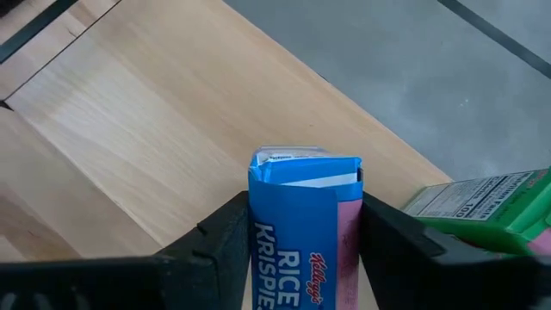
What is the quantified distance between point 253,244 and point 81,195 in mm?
376

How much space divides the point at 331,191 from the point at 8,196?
462 millimetres

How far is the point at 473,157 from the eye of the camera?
1.113m

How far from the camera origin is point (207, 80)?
24.7cm

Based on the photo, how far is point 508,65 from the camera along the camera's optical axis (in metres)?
1.223

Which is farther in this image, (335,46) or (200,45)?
(335,46)

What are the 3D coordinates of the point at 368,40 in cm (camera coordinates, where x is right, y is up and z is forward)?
(37.7, 49.7, 120.9)

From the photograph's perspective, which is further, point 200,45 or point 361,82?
point 361,82

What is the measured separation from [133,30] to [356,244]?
10.53 inches

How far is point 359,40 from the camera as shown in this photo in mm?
1205

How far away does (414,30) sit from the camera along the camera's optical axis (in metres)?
1.235

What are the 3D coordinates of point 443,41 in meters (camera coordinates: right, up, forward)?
(0.723, 0.501, 1.232)

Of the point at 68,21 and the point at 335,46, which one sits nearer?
the point at 68,21

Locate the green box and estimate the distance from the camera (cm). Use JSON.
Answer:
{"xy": [482, 207], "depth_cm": 13.9}

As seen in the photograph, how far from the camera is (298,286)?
8.6 centimetres

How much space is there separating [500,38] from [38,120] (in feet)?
5.482

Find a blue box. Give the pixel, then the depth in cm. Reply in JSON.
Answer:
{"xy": [303, 215], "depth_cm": 8.4}

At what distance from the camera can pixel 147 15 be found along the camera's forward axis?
0.256 metres

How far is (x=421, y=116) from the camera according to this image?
3.758 ft
